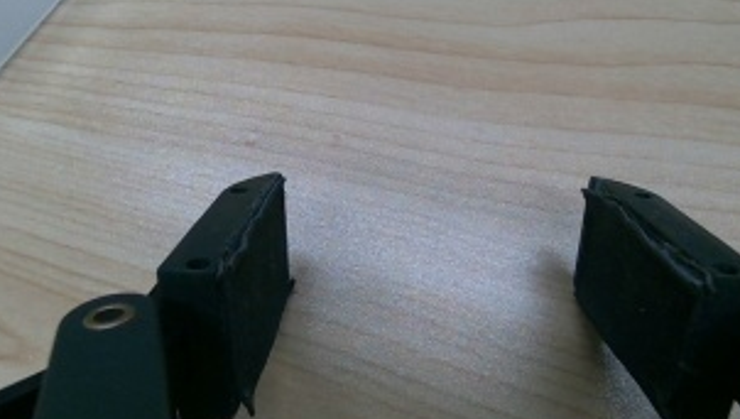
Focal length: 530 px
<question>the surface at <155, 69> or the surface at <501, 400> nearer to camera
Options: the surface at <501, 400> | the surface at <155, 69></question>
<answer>the surface at <501, 400></answer>
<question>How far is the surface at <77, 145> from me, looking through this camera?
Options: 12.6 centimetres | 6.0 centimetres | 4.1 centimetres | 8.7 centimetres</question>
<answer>12.6 centimetres</answer>
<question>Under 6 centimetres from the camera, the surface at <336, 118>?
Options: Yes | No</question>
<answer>No</answer>
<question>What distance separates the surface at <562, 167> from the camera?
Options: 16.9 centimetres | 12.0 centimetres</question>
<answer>12.0 centimetres</answer>
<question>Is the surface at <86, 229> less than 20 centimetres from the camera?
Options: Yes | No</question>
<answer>Yes</answer>
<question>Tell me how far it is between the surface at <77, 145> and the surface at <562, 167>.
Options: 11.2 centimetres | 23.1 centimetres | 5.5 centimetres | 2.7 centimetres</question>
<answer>11.2 centimetres</answer>
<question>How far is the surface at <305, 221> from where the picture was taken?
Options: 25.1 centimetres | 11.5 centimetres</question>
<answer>11.5 centimetres</answer>
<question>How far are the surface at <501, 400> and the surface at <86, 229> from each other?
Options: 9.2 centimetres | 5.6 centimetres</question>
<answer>9.2 centimetres</answer>
